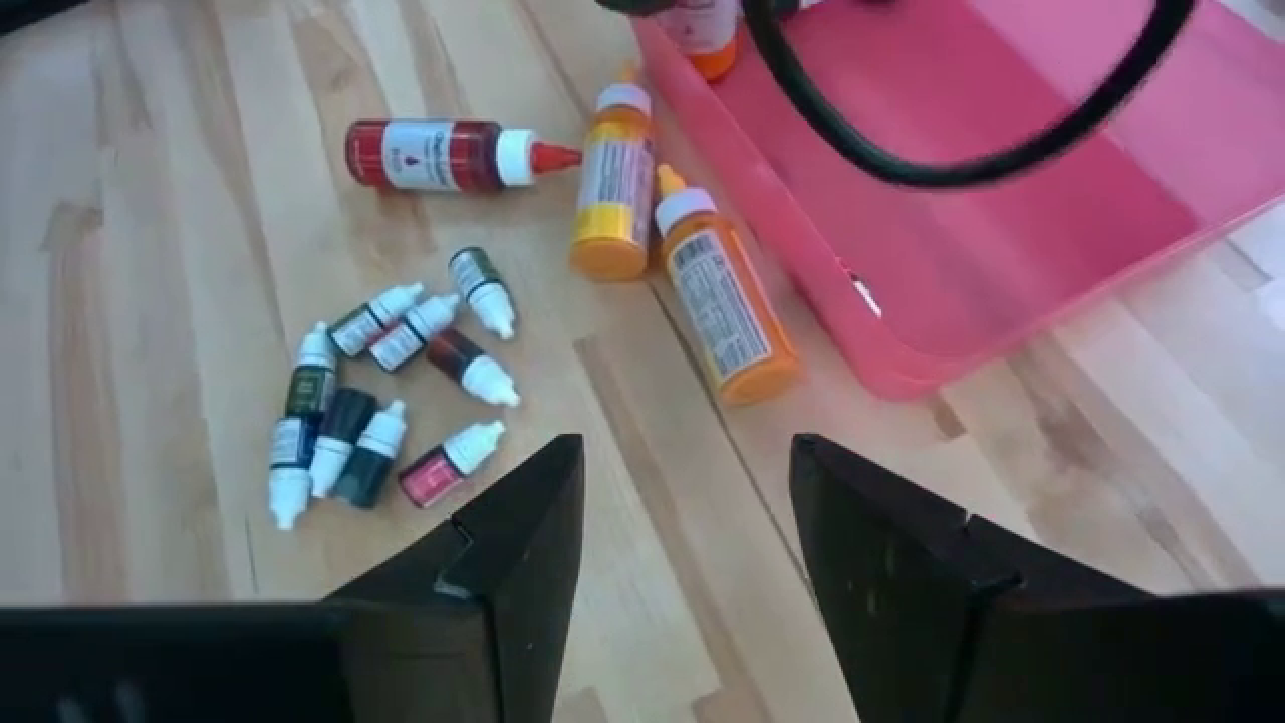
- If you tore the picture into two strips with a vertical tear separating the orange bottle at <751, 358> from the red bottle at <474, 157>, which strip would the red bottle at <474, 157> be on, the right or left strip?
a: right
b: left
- b
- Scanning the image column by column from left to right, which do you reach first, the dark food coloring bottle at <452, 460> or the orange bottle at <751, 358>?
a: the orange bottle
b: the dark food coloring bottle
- b
